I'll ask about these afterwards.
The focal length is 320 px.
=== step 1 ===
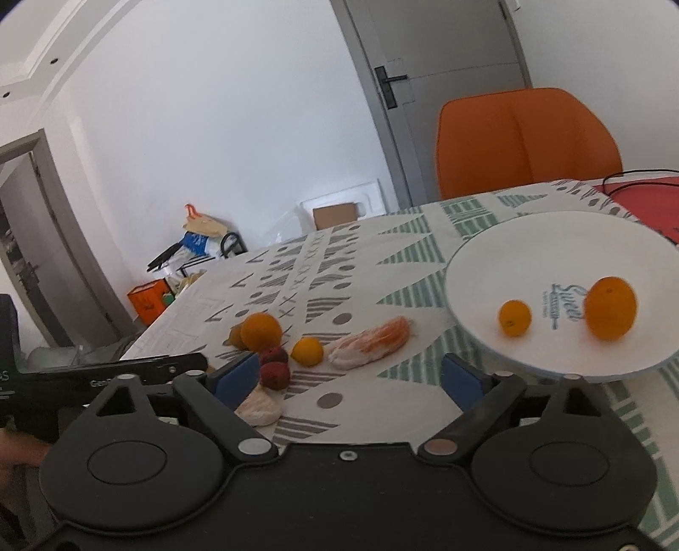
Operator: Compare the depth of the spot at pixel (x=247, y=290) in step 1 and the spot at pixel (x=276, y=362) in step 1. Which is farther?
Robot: The spot at pixel (x=247, y=290) in step 1.
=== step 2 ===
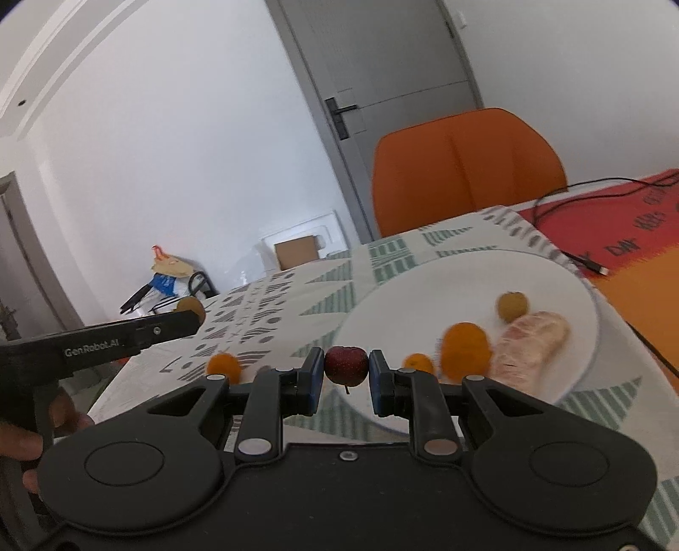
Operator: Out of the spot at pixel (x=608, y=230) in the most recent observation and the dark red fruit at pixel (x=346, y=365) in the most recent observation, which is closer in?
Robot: The dark red fruit at pixel (x=346, y=365) in the most recent observation.
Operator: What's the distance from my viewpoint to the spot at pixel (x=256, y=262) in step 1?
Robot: 51.7cm.
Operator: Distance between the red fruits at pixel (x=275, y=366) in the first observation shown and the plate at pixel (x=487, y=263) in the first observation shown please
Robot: 19.3cm.
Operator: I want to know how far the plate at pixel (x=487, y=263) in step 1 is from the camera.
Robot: 25.1cm.
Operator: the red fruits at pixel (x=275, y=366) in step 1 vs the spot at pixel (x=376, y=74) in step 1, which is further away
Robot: The spot at pixel (x=376, y=74) in step 1.
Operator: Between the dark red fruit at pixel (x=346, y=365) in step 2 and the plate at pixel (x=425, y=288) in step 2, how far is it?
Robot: 19.2cm.
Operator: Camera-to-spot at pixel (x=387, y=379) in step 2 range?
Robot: 9.8cm.
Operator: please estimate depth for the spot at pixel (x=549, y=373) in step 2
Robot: 17.0cm.
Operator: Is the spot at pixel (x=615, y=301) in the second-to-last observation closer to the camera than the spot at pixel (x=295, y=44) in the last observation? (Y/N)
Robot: Y.
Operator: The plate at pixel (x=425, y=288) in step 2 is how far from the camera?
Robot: 30.0cm.
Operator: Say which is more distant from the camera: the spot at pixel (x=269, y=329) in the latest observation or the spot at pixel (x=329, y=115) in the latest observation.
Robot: The spot at pixel (x=329, y=115) in the latest observation.
